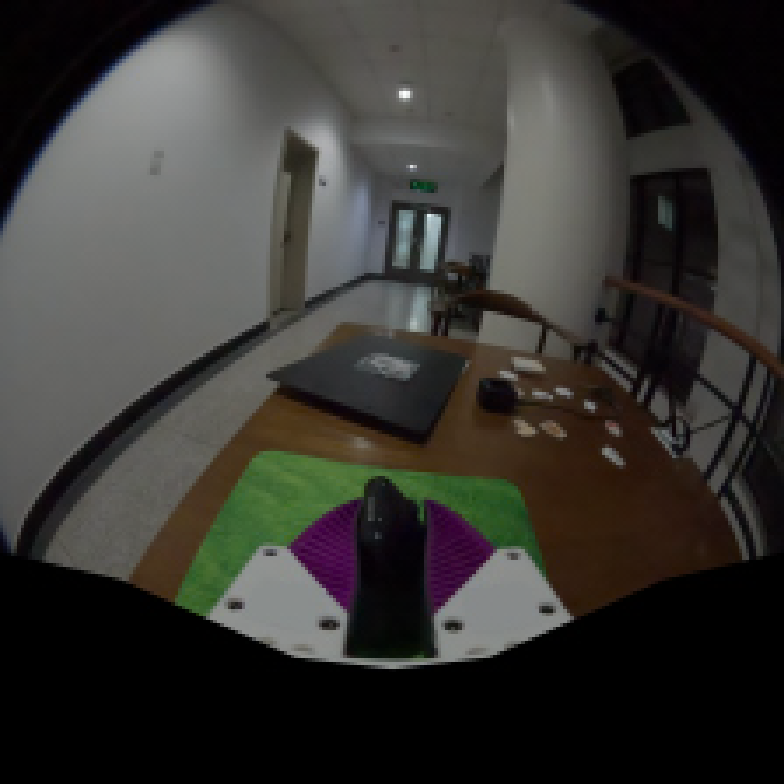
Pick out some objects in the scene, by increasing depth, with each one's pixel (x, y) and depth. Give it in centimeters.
- purple ribbed disc: [327, 551], 9.6 cm
- purple ribbed disc: [456, 551], 9.8 cm
- green mat: [278, 495], 23.4 cm
- black power adapter: [495, 393], 40.4 cm
- black laptop: [400, 386], 42.4 cm
- wooden chair: [502, 302], 126.6 cm
- glass double door: [414, 232], 619.5 cm

